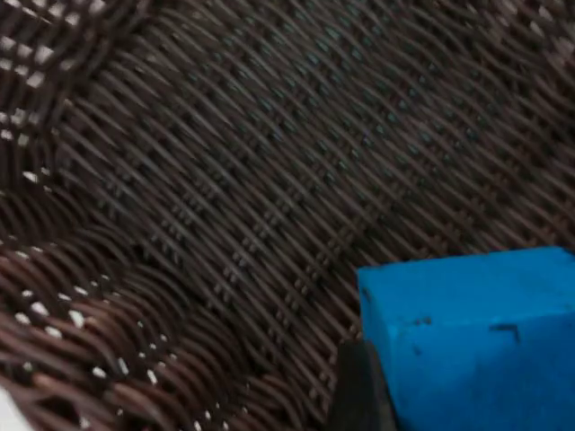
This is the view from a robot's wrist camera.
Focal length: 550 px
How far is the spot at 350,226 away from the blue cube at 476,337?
About 8.2 centimetres apart.
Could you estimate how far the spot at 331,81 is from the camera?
Somewhere near 17.9 centimetres.
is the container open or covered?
It's open, with the inside in plain view.
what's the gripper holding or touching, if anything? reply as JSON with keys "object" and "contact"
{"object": "blue block", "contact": "appears to be touching a dark finger, firm grip not clear"}
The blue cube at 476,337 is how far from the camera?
About 9.3 centimetres from the camera.
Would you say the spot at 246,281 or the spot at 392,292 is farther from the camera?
The more distant is the spot at 246,281.
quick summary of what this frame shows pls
A close-up of a dark brown woven basket with a bright blue block at the lower right, next to what looks like a dark gripper finger.
